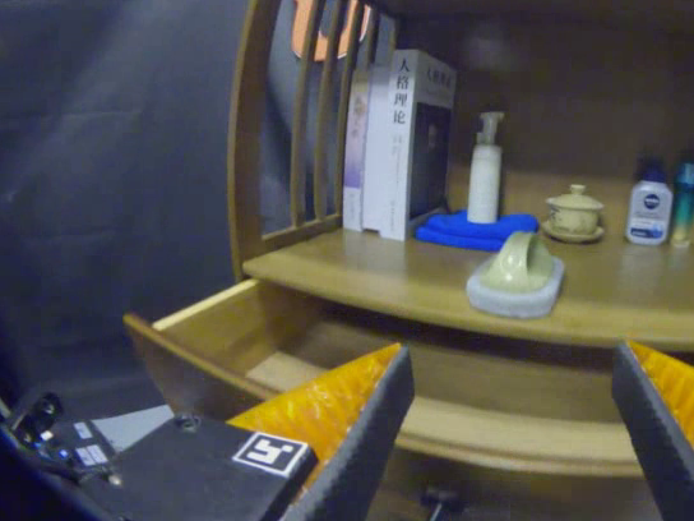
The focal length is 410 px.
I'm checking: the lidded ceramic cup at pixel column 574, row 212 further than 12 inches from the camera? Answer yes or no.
Yes.
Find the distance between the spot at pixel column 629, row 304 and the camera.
11.7 inches.
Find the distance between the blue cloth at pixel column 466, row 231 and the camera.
19.6 inches.
